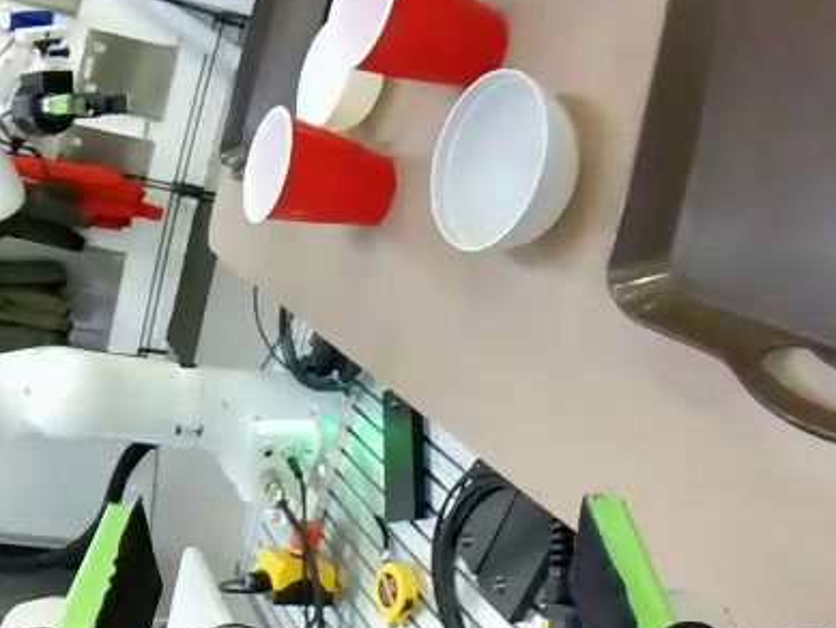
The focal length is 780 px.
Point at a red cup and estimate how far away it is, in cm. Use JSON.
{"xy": [310, 175], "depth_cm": 60.3}
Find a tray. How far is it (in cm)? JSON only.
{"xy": [826, 203], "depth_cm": 29.5}
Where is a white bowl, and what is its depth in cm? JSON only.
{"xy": [506, 160], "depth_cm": 48.9}
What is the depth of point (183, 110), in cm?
444.6
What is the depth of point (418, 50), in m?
0.51
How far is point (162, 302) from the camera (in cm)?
458.1
